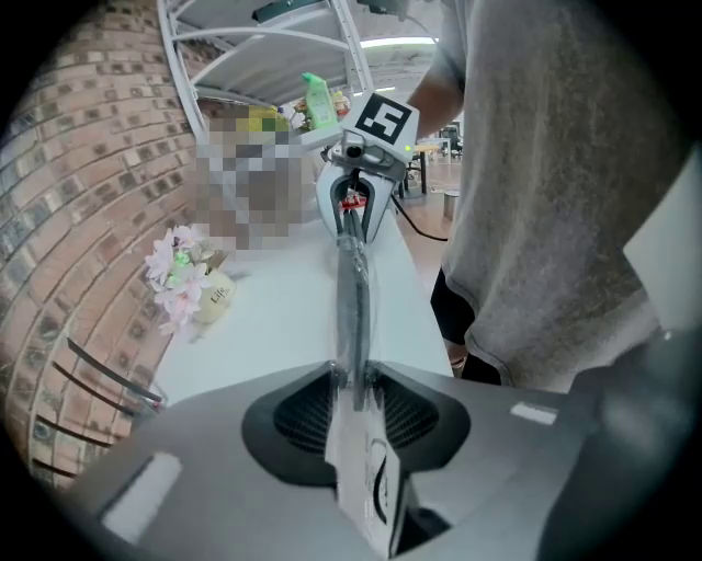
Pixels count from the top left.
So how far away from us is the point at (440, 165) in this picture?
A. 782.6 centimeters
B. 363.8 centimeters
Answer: B. 363.8 centimeters
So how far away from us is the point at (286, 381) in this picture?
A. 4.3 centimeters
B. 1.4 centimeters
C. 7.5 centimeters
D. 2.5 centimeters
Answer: C. 7.5 centimeters
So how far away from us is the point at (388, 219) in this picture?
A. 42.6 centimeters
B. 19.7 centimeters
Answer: A. 42.6 centimeters
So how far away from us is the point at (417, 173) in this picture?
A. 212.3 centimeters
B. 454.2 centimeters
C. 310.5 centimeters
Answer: C. 310.5 centimeters
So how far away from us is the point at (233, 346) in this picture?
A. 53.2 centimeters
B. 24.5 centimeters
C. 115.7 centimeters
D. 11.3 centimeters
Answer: B. 24.5 centimeters
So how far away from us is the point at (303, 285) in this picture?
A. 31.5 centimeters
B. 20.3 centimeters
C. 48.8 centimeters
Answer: A. 31.5 centimeters
